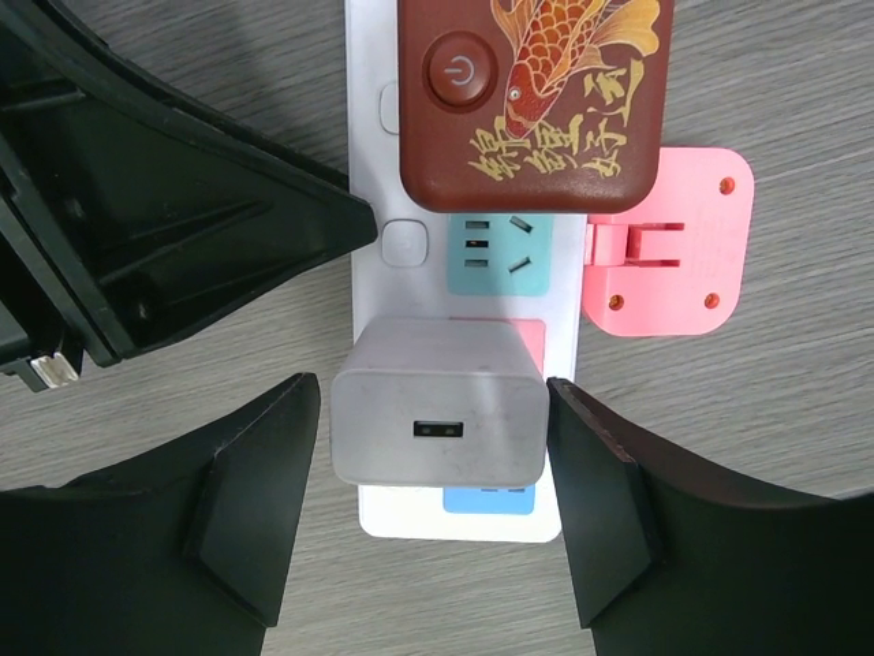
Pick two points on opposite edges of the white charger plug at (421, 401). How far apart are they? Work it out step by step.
Actual span ~ 5.3 cm
Edges: (331, 400), (548, 404)
Apparent span = sqrt((548 - 331)**2 + (404 - 400)**2) = 217 px
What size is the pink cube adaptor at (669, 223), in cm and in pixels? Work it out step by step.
Actual span ~ 6.3 cm
Edges: (662, 334), (674, 148)
Apparent span = sqrt((674 - 662)**2 + (334 - 148)**2) = 186 px
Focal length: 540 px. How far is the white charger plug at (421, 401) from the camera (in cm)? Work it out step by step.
Depth = focal length * actual span / apparent span = 540 * 5.3 / 217 = 13.2 cm
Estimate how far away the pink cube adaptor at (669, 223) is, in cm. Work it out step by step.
Depth = focal length * actual span / apparent span = 540 * 6.3 / 186 = 18.3 cm
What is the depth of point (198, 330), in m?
0.149
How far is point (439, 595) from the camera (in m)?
0.246
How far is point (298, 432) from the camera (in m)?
0.131
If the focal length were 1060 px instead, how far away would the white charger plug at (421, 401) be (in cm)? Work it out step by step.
Depth = focal length * actual span / apparent span = 1060 * 5.3 / 217 = 25.9 cm
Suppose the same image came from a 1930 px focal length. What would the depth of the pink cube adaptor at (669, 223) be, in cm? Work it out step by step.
Depth = focal length * actual span / apparent span = 1930 * 6.3 / 186 = 65.4 cm
